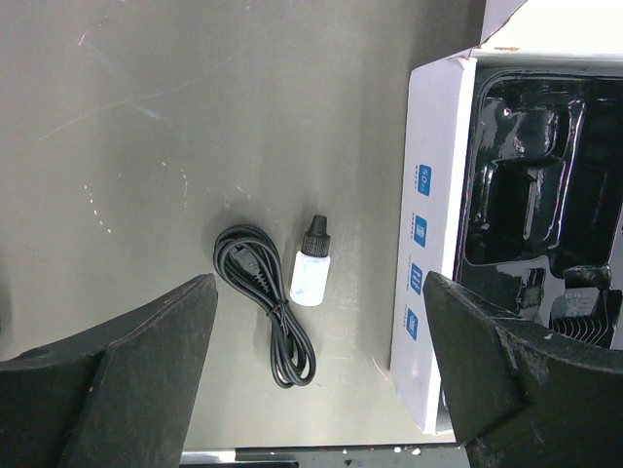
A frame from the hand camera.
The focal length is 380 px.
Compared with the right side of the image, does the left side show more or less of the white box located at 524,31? less
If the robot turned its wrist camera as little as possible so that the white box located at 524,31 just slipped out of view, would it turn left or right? left
